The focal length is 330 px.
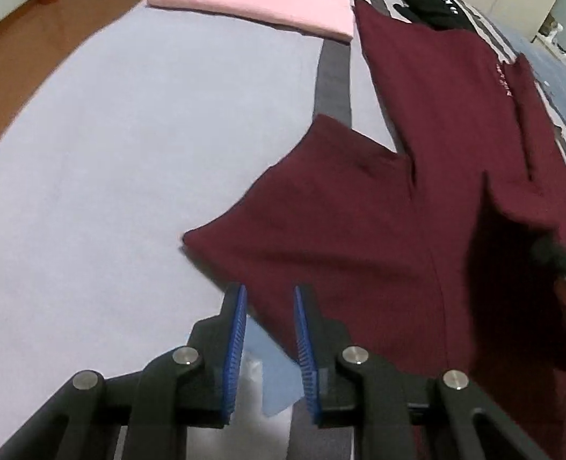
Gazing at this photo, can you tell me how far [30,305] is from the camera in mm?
170

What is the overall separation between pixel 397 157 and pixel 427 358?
0.18 m

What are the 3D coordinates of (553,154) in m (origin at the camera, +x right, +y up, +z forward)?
(0.483, 0.121, 0.430)

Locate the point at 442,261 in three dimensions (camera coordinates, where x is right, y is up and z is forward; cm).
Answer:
(13.3, -2.8, 25.3)

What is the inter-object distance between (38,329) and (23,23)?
176.9cm

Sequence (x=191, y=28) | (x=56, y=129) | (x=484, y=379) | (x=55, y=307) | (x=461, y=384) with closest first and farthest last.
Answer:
(x=461, y=384)
(x=55, y=307)
(x=484, y=379)
(x=56, y=129)
(x=191, y=28)

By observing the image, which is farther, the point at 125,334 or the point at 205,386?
the point at 125,334

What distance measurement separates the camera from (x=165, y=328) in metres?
0.19

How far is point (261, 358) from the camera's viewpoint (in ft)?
0.64

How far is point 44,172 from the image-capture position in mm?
219

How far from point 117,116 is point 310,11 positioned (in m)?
0.32

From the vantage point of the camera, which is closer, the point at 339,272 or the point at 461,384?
the point at 461,384

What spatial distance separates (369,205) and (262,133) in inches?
4.49

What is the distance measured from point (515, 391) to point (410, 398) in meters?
0.24

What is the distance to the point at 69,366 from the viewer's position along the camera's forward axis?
0.16m

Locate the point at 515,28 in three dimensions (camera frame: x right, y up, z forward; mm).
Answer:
(1437, 1174, 1345)

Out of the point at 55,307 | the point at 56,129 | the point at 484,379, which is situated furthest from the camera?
the point at 56,129

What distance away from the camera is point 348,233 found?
0.25 metres

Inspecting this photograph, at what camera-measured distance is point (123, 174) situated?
0.774ft

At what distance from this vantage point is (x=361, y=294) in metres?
0.22

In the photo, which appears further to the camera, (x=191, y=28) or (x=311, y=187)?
(x=191, y=28)

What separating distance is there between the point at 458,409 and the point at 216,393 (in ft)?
0.19

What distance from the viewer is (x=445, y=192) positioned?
0.29 metres
